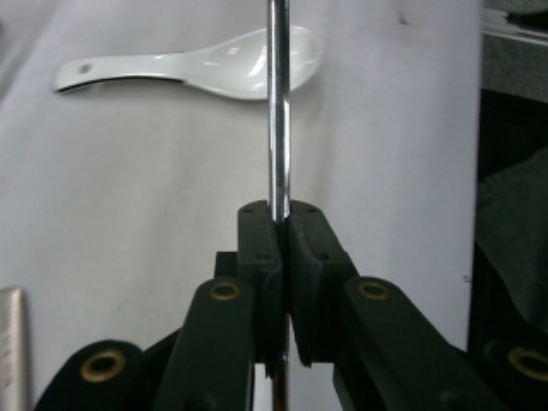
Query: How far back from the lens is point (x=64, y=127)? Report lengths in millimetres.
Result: Maybe 177 mm.
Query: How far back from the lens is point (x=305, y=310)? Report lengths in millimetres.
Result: Maybe 79 mm.
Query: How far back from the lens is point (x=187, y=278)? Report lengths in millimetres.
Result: Maybe 158 mm.
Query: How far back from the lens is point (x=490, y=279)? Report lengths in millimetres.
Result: Maybe 224 mm.
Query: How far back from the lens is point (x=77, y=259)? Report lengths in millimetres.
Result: Maybe 156 mm.
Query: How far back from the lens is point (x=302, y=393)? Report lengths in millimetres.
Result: Maybe 143 mm.
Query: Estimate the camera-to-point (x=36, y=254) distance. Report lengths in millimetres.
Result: Estimated at 155 mm.
